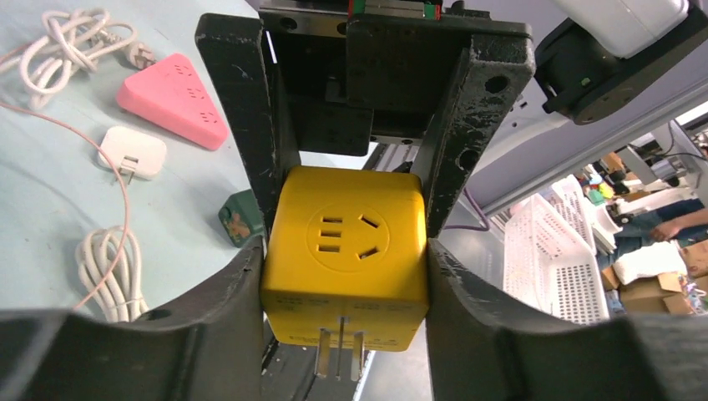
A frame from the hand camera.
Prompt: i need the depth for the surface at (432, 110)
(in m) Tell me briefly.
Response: Depth: 0.152 m.

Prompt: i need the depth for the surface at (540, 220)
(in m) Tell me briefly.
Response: Depth: 0.923 m.

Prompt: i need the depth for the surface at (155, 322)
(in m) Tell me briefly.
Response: Depth: 0.064 m.

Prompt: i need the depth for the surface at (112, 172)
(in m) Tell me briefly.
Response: Depth: 0.412 m.

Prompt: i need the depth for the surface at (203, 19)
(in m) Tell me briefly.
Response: Depth: 0.112 m.

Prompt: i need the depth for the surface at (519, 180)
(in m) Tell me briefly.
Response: Depth: 0.782 m.

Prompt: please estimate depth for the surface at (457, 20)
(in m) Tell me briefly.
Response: Maybe 0.115 m.

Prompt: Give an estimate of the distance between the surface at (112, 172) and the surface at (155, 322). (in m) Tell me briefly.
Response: Straight line: 0.430 m.

